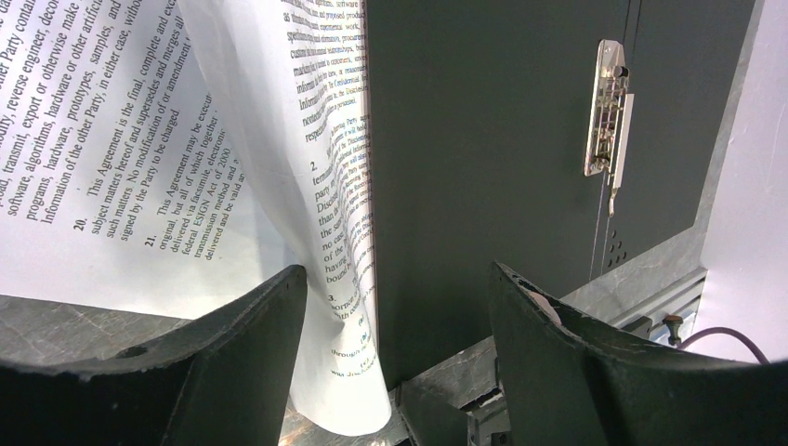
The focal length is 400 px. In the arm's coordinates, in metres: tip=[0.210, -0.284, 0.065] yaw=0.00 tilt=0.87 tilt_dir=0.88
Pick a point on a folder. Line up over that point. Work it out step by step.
Folder: pixel (483, 157)
Where the gripper would land: (328, 242)
Gap right in the picture ≈ 0.103 m
Gap up in the picture ≈ 0.034 m
Picture right, in the arm's axes = (cos(yaw), sin(yaw)) = (cos(0.00), sin(0.00)) = (1.000, 0.000)
Picture up, in the arm's axes = (-sin(yaw), cos(yaw)) = (0.000, 1.000)
Move = gap right * picture right + gap up * picture up = 0.103 * (1.000, 0.000) + 0.034 * (0.000, 1.000) = (0.103, 0.034) m
Goal = tip + move = (0.210, -0.284) + (0.103, 0.034) = (0.313, -0.250) m
Length of the move = sqrt(0.103^2 + 0.034^2) = 0.108 m
Lined up already (within 0.02 m)? 0.108 >= 0.02, so no
